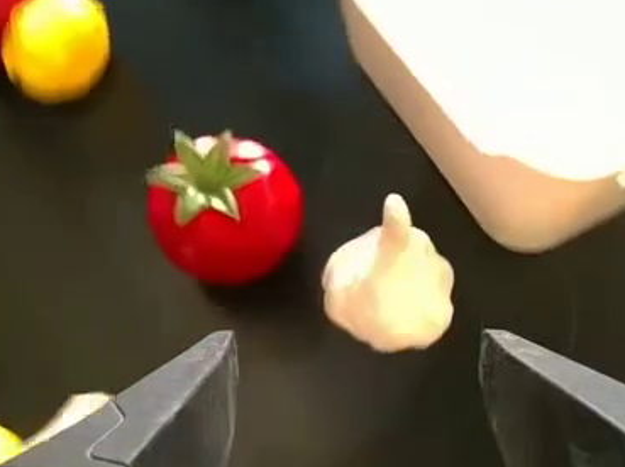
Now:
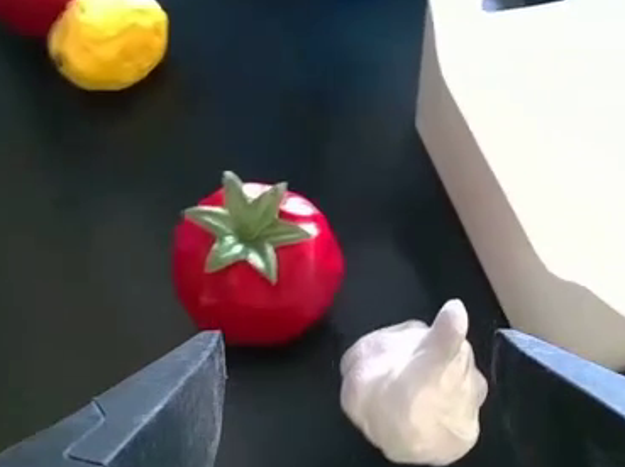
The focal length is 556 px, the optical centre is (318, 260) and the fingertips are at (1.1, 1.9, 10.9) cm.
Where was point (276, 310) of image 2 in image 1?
[249, 246]
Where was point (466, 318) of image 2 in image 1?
[406, 207]
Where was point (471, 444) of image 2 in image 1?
[446, 322]
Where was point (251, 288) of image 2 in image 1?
[221, 231]
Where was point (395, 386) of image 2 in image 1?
[365, 285]
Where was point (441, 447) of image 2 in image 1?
[420, 330]
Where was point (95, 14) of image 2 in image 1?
[35, 20]
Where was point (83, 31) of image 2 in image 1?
[28, 39]
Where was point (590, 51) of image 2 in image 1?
out of view
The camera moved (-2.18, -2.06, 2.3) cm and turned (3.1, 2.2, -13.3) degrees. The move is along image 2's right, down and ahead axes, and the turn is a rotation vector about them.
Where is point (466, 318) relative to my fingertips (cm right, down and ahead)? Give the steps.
Match in image 1: (406, 207)
Lens distortion: small
Without the rotation = (406, 207) rotated by (-3.1, -2.2, 13.3) degrees = (390, 256)
Parallax in x = 390 - 466 = -76 px
Pixels from centre = 390 - 318 = 72 px
Depth = (focal length · move right - pixels from centre · move ahead) / parallax = (556 · (-2.18) - 72 · 2.3) / (-76) = (-1212.08 - 165.6) / (-76) = -1377.68 / (-76) = 18.1 cm
Right of the camera = (x - centre x) · depth / focal length = (466 - 318) · 18.1 / 556 = 4.8 cm
Down from the camera = (y - centre y) · depth / focal length = (318 - 260) · 18.1 / 556 = 1.9 cm
Offset = (right, down, depth) - fingertips = (4.8, 1.9, 18.1) - (1.1, 1.9, 10.9) = (3.7, 0.0, 7.2) cm
Is that point where the fingertips would close? no
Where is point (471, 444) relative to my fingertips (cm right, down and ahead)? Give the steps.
Match in image 1: (446, 322)
Lens distortion: small
Without the rotation = (446, 322) rotated by (-3.1, -2.2, 13.3) degrees = (404, 377)
Parallax in x = 404 - 471 = -67 px
Pixels from centre = 404 - 318 = 86 px
Depth = (focal length · move right - pixels from centre · move ahead) / parallax = (556 · (-2.18) - 86 · 2.3) / (-67) = (-1212.08 - 197.8) / (-67) = -1409.88 / (-67) = 21.0 cm
Right of the camera = (x - centre x) · depth / focal length = (471 - 318) · 21.0 / 556 = 5.8 cm
Down from the camera = (y - centre y) · depth / focal length = (444 - 260) · 21.0 / 556 = 6.9 cm
Offset = (right, down, depth) - fingertips = (5.8, 6.9, 21.0) - (1.1, 1.9, 10.9) = (4.7, 5.0, 10.1) cm
Is that point where the fingertips would close? no
